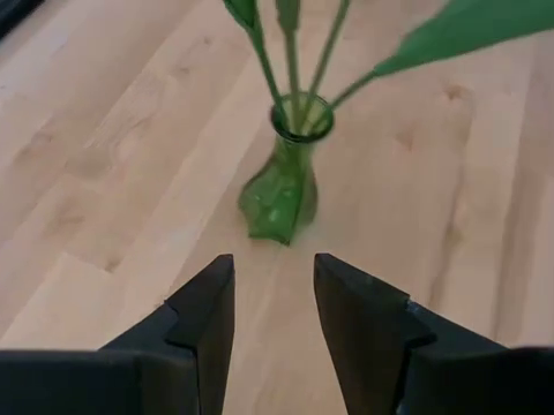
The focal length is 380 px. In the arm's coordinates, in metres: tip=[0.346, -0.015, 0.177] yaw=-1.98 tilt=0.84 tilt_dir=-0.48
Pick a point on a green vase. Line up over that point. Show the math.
Green vase: pixel (278, 196)
Going straight down, the gripper lands at: (232, 354)
Error right in the image ≈ 0.028 m
Error up in the image ≈ 0.101 m
Image right, in the arm's axes = (cos(yaw), sin(yaw)) = (cos(-1.98), sin(-1.98)) = (-0.398, -0.917)
Image up, in the arm's axes = (-sin(yaw), cos(yaw)) = (0.917, -0.398)
Move = error right · image right + error up · image up = 0.028 · (-0.398, -0.917) + 0.101 · (0.917, -0.398) = (0.081, -0.066) m
New position = tip + move = (0.346, -0.015) + (0.081, -0.066) = (0.427, -0.081) m
Distance to move = √(0.081² + (-0.066)²) = 0.104 m
Lined up already (within 0.02 m)? 0.104 ≥ 0.02, so no
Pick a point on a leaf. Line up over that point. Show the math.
Leaf: pixel (473, 23)
Going straight down, the gripper lands at: (232, 354)
Error right in the image ≈ 0.081 m
Error up in the image ≈ 0.098 m
Image right, in the arm's axes = (cos(yaw), sin(yaw)) = (cos(-1.98), sin(-1.98)) = (-0.398, -0.917)
Image up, in the arm's axes = (-sin(yaw), cos(yaw)) = (0.917, -0.398)
Move = error right · image right + error up · image up = 0.081 · (-0.398, -0.917) + 0.098 · (0.917, -0.398) = (0.058, -0.113) m
New position = tip + move = (0.346, -0.015) + (0.058, -0.113) = (0.404, -0.128) m
Distance to move = √(0.058² + (-0.113)²) = 0.127 m
Lined up already (within 0.02 m)? 0.127 ≥ 0.02, so no
